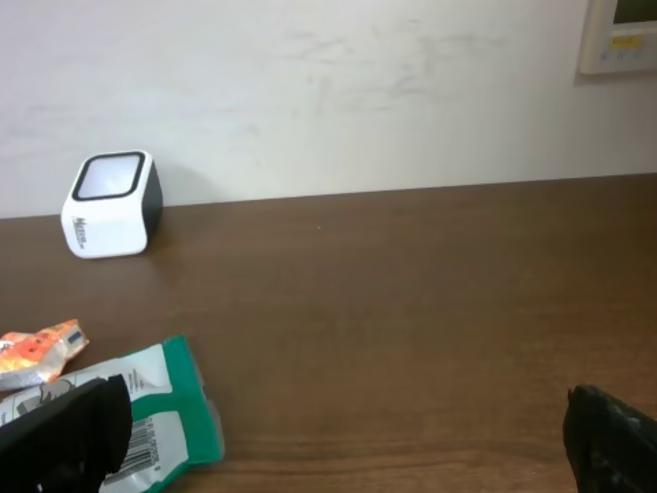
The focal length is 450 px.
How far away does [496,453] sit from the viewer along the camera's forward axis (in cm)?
26.6

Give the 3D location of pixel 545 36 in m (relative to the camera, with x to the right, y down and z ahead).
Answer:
(0.260, -0.252, 0.523)

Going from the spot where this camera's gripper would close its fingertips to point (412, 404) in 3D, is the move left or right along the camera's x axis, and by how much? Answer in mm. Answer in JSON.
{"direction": "right", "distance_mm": 57}

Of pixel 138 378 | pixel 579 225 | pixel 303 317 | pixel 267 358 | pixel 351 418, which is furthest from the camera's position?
pixel 579 225

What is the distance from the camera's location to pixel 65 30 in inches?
20.56

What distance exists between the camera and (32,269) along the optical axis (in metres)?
0.51

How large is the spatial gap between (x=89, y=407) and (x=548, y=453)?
0.27 metres

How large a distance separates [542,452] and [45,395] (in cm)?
33.2

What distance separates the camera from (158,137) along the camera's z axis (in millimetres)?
589

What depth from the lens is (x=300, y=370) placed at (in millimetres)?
341

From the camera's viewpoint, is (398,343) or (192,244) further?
(192,244)

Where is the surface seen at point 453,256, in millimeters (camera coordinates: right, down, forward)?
(132, 11, 466)

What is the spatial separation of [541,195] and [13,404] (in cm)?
59.8

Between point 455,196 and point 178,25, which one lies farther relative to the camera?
point 455,196

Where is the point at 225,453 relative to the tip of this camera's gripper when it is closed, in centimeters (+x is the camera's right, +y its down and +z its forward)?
(-6.7, 9.7, 18.6)

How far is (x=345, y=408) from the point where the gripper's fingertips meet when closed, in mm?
224

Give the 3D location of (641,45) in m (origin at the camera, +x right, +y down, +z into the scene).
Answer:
(0.373, -0.239, 0.517)

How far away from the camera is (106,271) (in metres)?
0.49

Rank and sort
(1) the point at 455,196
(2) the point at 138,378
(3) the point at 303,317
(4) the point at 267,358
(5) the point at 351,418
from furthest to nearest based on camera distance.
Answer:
(1) the point at 455,196 → (3) the point at 303,317 → (4) the point at 267,358 → (2) the point at 138,378 → (5) the point at 351,418

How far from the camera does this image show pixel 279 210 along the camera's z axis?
1.970 feet

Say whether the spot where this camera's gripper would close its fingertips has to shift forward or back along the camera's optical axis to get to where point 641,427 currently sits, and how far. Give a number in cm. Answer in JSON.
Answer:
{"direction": "back", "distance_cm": 2.3}

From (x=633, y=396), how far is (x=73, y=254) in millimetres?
576

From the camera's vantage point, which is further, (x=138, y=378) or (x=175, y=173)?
(x=175, y=173)

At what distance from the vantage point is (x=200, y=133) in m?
0.59

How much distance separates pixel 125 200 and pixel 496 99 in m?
0.47

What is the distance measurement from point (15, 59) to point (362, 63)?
0.42 meters

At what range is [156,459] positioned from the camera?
264 mm
